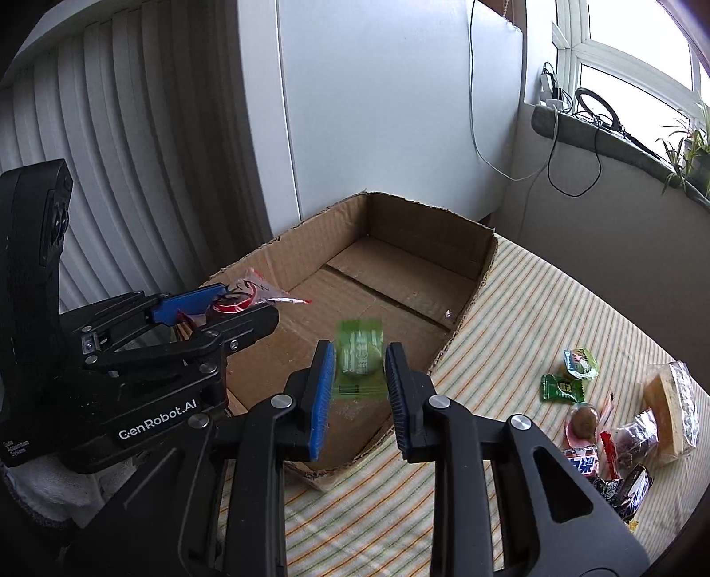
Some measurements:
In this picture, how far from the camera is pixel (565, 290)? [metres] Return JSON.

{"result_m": 0.261}

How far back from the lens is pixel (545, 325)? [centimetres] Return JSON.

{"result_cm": 22.9}

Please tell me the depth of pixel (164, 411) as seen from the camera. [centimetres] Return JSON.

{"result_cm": 6.5}

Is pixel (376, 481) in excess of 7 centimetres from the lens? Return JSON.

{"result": true}

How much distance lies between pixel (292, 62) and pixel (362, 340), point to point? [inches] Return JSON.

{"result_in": 9.6}

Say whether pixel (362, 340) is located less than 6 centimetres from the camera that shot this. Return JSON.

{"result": false}

